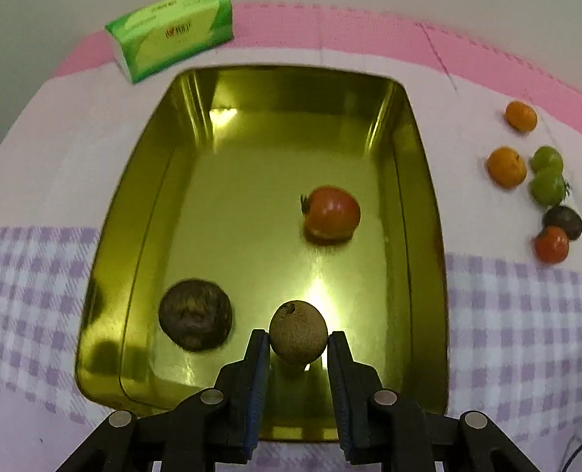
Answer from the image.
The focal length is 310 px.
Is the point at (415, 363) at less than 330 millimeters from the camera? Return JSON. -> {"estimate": true}
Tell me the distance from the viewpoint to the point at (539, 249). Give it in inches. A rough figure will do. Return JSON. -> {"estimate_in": 7}
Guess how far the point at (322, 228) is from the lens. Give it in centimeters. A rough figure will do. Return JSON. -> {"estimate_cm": 17}
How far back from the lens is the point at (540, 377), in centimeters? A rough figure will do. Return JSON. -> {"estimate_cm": 15}
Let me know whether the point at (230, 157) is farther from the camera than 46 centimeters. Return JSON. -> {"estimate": false}
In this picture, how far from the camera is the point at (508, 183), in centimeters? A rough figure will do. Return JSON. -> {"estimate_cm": 21}
